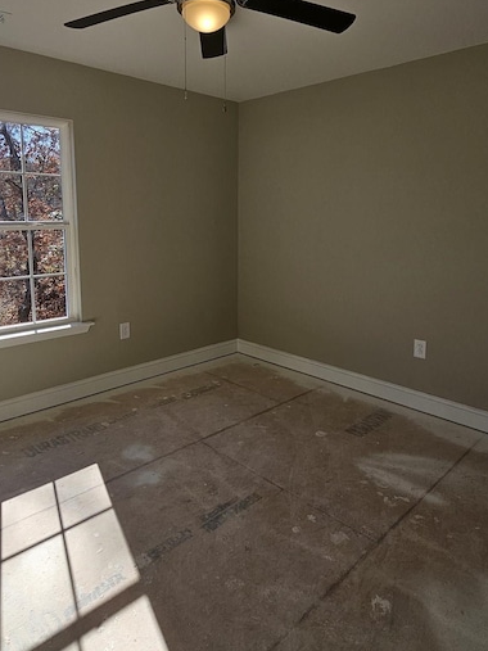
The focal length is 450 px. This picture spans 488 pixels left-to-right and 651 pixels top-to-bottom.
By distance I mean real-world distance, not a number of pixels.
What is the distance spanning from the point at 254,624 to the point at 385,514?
2.84 feet

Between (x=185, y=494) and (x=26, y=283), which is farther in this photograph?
(x=26, y=283)

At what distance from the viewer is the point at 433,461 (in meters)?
2.74

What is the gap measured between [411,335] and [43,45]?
3.18 m

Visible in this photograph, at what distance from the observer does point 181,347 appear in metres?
4.19

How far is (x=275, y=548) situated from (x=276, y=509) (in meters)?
0.26

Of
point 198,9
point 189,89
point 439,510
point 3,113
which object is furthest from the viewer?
point 189,89

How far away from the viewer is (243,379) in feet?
13.0

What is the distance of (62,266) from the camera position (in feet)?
10.9

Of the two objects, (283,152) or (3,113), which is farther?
(283,152)

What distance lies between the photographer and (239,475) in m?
2.57

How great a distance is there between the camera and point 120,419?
10.5 feet

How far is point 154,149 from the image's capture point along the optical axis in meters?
3.56

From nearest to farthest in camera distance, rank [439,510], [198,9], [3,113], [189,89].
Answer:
[198,9]
[439,510]
[3,113]
[189,89]

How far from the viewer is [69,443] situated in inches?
113

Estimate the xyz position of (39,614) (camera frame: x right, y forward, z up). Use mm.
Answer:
(-727, 1729, -1006)

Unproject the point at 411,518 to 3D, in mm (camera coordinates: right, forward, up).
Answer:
(784, 2252, -881)

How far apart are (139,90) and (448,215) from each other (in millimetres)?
2490

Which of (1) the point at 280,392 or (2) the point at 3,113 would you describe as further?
(1) the point at 280,392

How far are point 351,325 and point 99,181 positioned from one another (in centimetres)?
227

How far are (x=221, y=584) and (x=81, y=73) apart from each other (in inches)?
126

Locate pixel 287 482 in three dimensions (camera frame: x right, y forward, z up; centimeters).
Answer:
(23, 253, -81)

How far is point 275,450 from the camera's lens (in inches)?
112
